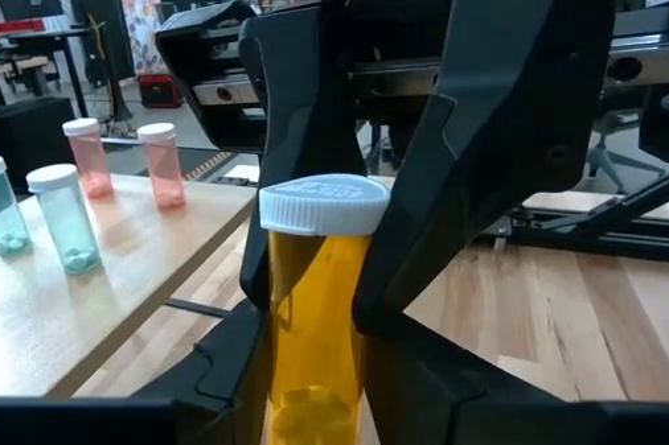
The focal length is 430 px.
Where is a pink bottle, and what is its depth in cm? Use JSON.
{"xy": [156, 134], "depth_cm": 30.7}
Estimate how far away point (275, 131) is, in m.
0.12
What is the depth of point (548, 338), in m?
0.39
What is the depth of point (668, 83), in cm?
11.0
